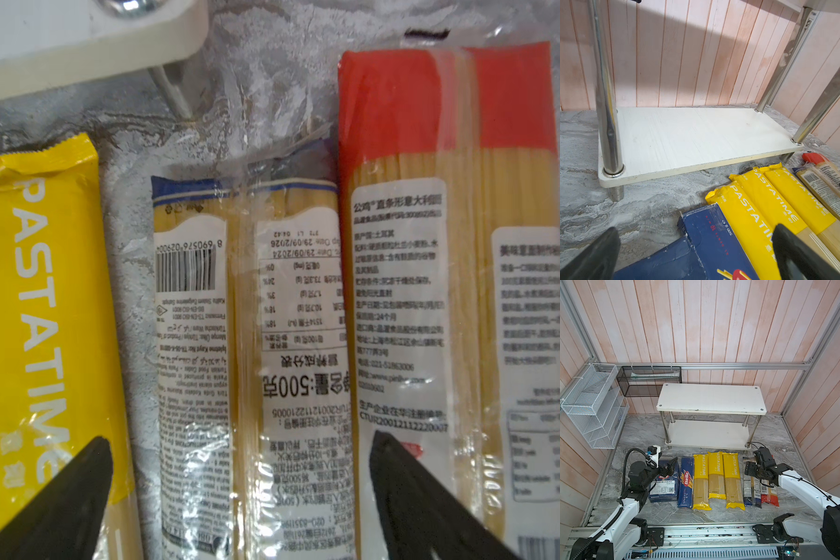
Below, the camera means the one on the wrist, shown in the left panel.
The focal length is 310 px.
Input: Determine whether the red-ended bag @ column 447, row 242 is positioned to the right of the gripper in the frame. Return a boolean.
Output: true
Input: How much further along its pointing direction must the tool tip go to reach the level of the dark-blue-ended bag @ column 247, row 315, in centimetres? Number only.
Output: 4.9
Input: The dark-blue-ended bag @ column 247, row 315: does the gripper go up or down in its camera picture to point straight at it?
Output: up
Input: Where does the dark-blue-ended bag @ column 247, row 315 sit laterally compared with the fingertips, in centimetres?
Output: right by 0.2
